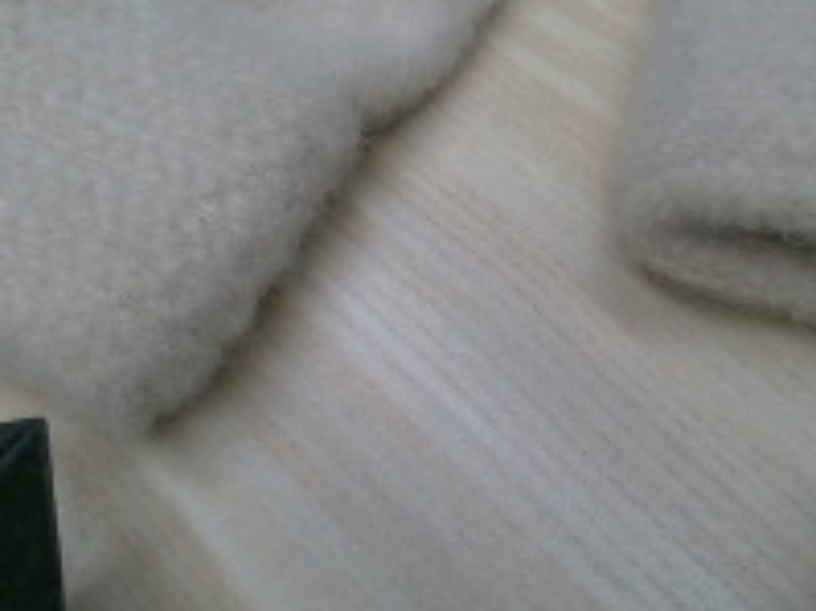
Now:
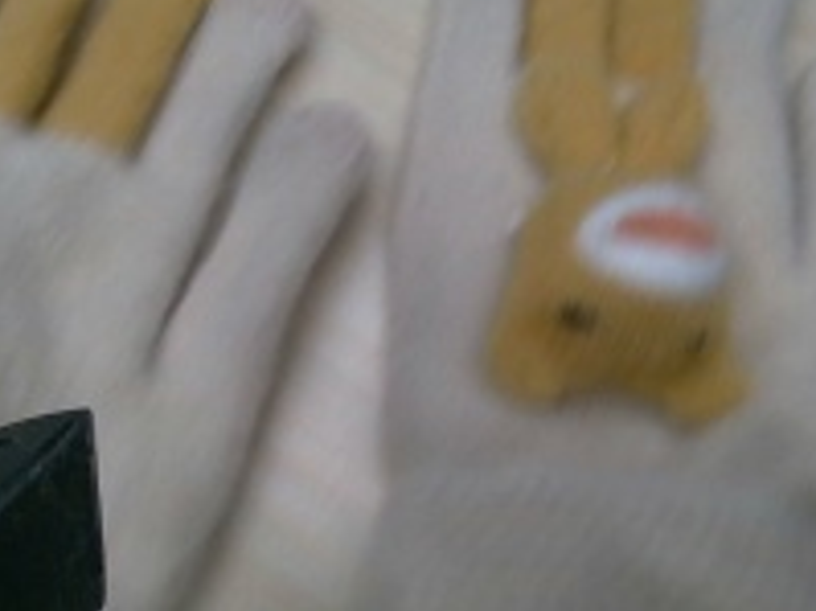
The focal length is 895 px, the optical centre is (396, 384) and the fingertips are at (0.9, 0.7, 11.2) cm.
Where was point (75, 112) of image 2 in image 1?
out of view
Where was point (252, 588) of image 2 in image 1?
[515, 80]
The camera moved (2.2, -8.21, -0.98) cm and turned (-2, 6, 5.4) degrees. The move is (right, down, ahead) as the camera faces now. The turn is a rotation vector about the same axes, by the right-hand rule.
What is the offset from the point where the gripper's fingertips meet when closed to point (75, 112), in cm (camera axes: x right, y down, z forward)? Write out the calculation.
Same point in image 1: out of view, so can't triangulate
Depth by eye ≈ 16.4 cm
Right of the camera = (x - centre x) * depth / focal length = (75 - 396) * 16.4 / 895 = -5.9 cm
Down from the camera = (y - centre y) * depth / focal length = (112 - 384) * 16.4 / 895 = -5.0 cm
Offset = (right, down, depth) - fingertips = (-5.9, -5.0, 16.4) - (0.9, 0.7, 11.2) = (-6.8, -5.7, 5.2) cm
Would the fingertips close on that exact spot? no
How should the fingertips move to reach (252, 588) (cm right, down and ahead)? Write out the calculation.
Same point in image 1: (515, 80)
Lens distortion: small
With the camera's turn undone = (515, 80) rotated by (2, -6, -5.4) degrees = (391, 41)
Parallax in y = 41 - 588 = -547 px
Pixels from centre = 41 - 384 = -343 px
Depth = (focal length * move down - pixels from centre * move ahead) / parallax = (895 * (-8.21) - (-343) * (-0.98)) / (-547) = (-7347.95 - 336.14) / (-547) = -7684.09 / (-547) = 14.0 cm
Right of the camera = (x - centre x) * depth / focal length = (252 - 396) * 14.0 / 895 = -2.3 cm
Down from the camera = (y - centre y) * depth / focal length = (588 - 384) * 14.0 / 895 = 3.2 cm
Offset = (right, down, depth) - fingertips = (-2.3, 3.2, 14.0) - (0.9, 0.7, 11.2) = (-3.2, 2.5, 2.8) cm
Would the fingertips close on that exact spot? no
